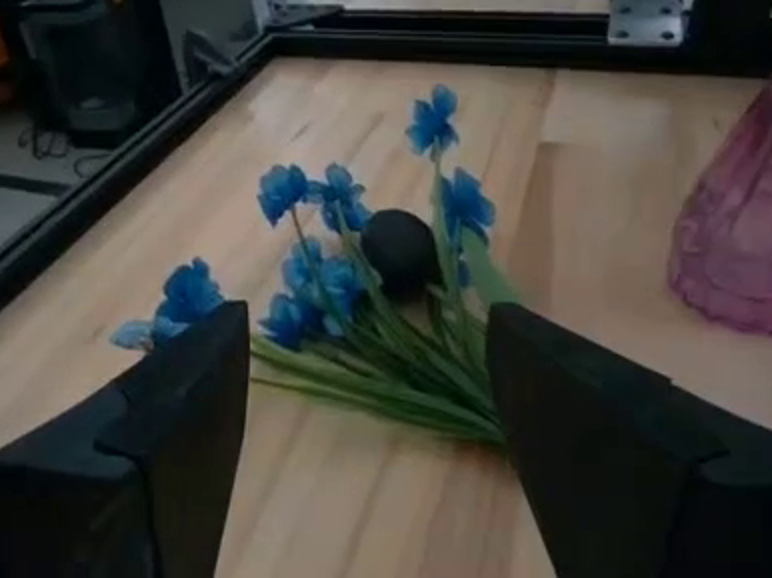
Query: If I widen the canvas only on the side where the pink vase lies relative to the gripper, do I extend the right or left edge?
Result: right
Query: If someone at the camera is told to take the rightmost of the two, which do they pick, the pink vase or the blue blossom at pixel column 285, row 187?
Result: the pink vase
